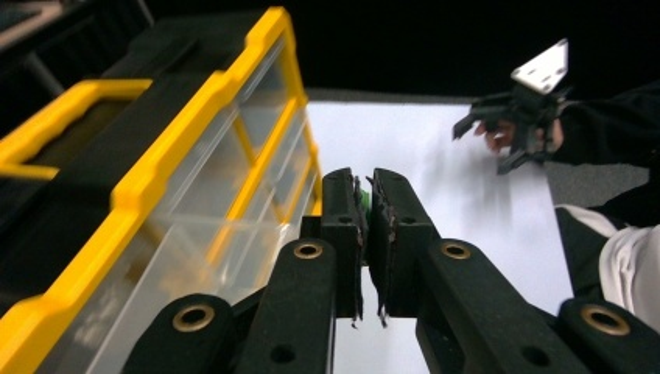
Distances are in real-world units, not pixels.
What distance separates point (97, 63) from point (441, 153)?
1502 mm

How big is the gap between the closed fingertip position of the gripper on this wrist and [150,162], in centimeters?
14.8

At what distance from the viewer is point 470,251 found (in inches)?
2.75

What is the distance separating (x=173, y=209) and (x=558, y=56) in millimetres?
498

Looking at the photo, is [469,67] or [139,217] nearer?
[139,217]

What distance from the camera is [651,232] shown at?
455 mm

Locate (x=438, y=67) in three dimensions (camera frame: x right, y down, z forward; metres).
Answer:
(0.432, -0.478, 1.345)

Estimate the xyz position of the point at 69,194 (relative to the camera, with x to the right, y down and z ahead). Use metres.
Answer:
(-0.155, 0.004, 0.199)

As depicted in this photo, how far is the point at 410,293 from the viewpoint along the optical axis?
80mm

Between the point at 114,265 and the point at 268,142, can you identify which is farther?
the point at 268,142

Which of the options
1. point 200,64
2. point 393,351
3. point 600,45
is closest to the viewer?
point 200,64

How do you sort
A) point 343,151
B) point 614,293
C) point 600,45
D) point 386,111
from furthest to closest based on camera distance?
point 600,45 > point 386,111 > point 343,151 > point 614,293

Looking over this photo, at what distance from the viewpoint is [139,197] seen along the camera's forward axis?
187mm

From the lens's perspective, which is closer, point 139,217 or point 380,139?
point 139,217

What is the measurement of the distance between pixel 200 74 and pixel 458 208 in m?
0.42

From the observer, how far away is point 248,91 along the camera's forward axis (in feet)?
0.96

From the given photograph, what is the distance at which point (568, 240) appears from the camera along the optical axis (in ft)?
1.68

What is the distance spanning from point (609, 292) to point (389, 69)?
114.7cm

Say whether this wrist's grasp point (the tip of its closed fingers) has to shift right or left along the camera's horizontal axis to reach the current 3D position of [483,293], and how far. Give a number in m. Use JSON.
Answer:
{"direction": "right", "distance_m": 0.017}

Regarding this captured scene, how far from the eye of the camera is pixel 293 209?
0.43 m

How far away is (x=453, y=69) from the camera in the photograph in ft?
4.38

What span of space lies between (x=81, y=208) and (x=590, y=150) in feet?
2.05

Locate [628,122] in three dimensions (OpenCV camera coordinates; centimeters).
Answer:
(43.0, -9.4, 48.4)

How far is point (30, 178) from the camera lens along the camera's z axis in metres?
0.21

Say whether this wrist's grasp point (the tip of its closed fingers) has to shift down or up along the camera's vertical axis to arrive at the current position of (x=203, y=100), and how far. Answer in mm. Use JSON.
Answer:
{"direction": "up", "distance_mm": 71}

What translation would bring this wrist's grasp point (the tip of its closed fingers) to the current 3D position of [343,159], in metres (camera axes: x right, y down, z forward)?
(0.015, -0.060, 0.527)

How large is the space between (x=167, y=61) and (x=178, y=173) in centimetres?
14.1
